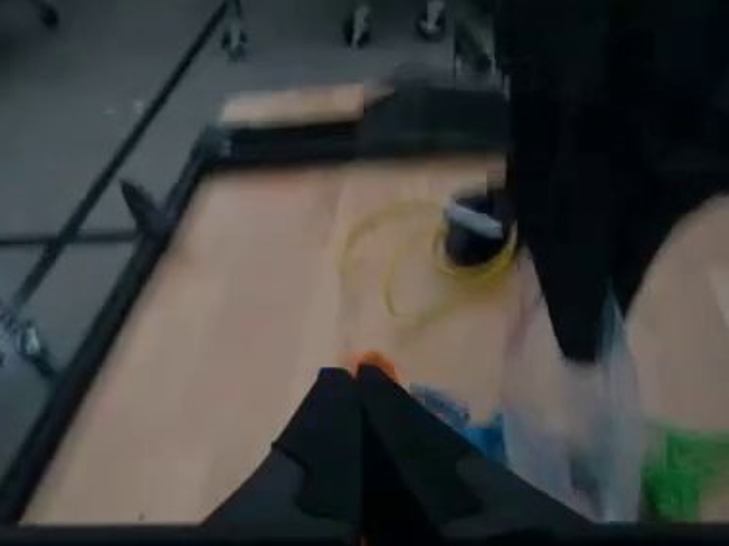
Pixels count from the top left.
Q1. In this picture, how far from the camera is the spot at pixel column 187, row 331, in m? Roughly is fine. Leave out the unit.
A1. 0.5

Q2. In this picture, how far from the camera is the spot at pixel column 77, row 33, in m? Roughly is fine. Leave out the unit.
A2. 3.4

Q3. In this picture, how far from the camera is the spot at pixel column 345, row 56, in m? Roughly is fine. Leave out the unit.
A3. 2.6

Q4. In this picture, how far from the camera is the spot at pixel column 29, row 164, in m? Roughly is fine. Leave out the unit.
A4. 2.4

